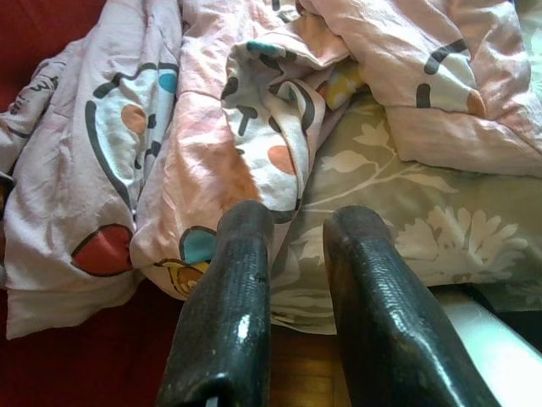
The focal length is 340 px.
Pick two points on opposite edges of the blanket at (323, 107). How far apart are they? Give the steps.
Actual size ≈ 46.0 cm
Edge pixels: (13, 181), (527, 60)
Apparent size = √((527 − 13)² + (181 − 60)²) = 528 px
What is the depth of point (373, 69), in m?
0.279
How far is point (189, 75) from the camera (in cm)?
36.3
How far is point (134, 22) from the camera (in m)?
0.424
